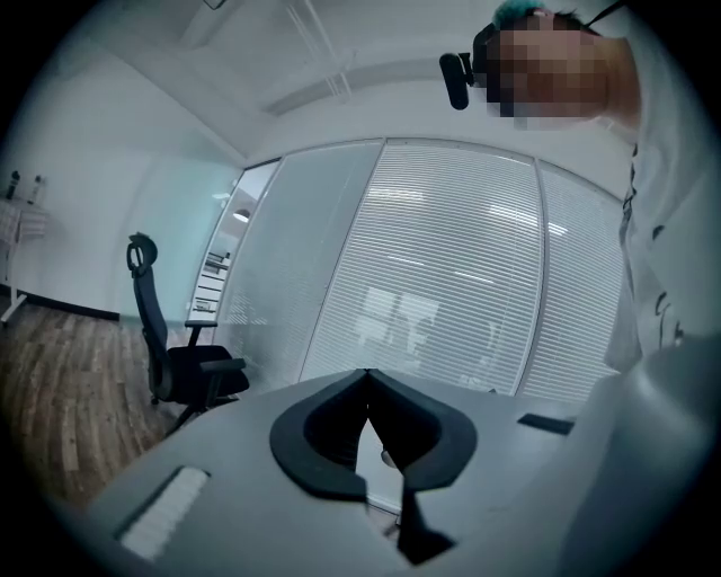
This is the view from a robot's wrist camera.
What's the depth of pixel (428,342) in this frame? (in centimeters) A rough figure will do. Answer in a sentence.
It's 75 centimetres away.
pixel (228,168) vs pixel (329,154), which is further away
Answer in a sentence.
Pixel (228,168) is more distant.
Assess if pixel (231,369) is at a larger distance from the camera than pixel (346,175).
Nope
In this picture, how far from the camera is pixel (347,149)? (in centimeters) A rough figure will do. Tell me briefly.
Looks like 120 centimetres.
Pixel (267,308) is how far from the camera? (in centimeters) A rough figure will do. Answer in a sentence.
It's roughly 113 centimetres from the lens.
